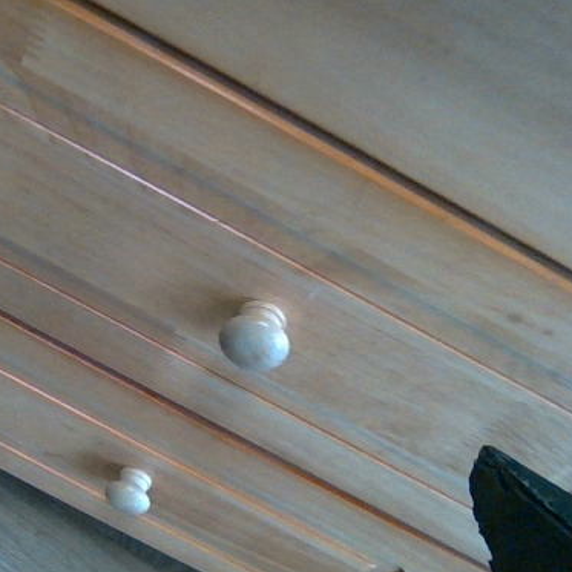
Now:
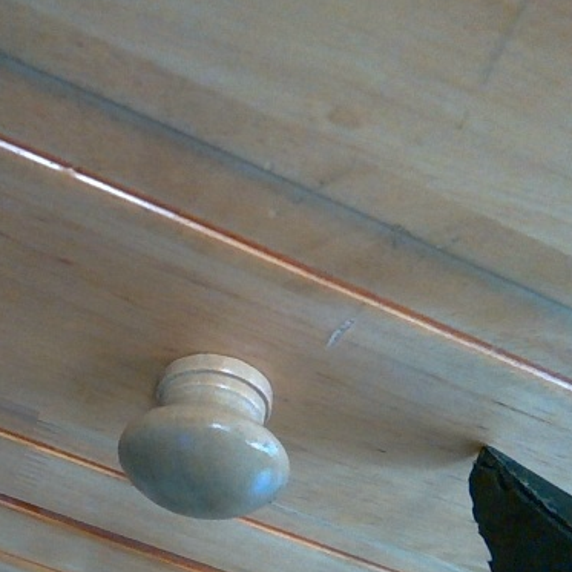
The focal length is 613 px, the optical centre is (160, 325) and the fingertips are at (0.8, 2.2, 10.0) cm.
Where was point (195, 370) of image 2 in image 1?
[253, 306]
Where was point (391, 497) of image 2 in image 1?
[340, 385]
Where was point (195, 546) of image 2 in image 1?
[240, 423]
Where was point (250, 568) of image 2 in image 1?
[268, 440]
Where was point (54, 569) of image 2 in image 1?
[150, 447]
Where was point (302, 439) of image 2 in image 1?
[299, 348]
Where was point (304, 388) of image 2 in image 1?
[299, 320]
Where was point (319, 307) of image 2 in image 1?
[306, 281]
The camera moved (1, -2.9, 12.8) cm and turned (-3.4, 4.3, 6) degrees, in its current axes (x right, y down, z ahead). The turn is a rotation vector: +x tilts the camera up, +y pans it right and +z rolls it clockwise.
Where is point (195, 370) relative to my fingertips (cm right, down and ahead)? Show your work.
Same point in image 1: (253, 306)
Lens distortion: small
With the camera's turn undone = (253, 306) rotated by (3.4, -4.3, -6) degrees = (202, 263)
Disparity in y = 263 - 370 = -107 px
Pixels from centre = 263 - 325 = -62 px
Depth = (focal length · move down - pixels from centre · move ahead) / disparity = (613 · (-2.9) - (-62) · 12.8) / (-107) = (-1777.7 - (-793.6)) / (-107) = -984.1 / (-107) = 9.2 cm
Right of the camera = (x - centre x) · depth / focal length = (195 - 160) · 9.2 / 613 = 0.5 cm
Down from the camera = (y - centre y) · depth / focal length = (370 - 325) · 9.2 / 613 = 0.7 cm
Offset = (right, down, depth) - fingertips = (0.5, 0.7, 9.2) - (0.8, 2.2, 10.0) = (-0.3, -1.5, -0.8) cm
Between the fingers? maybe
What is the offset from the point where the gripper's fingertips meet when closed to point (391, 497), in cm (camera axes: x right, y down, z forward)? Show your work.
Same point in image 1: (340, 385)
Lens distortion: small
With the camera's turn undone = (340, 385) rotated by (3.4, -4.3, -6) degrees = (294, 331)
Disparity in y = 331 - 497 = -166 px
Pixels from centre = 331 - 325 = 6 px
Depth = (focal length · move down - pixels from centre · move ahead) / disparity = (613 · (-2.9) - 6 · 12.8) / (-166) = (-1777.7 - 76.8) / (-166) = -1854.5 / (-166) = 11.2 cm
Right of the camera = (x - centre x) · depth / focal length = (391 - 160) · 11.2 / 613 = 4.2 cm
Down from the camera = (y - centre y) · depth / focal length = (497 - 325) · 11.2 / 613 = 3.1 cm
Offset = (right, down, depth) - fingertips = (4.2, 3.1, 11.2) - (0.8, 2.2, 10.0) = (3.4, 0.9, 1.2) cm
Between the fingers? maybe
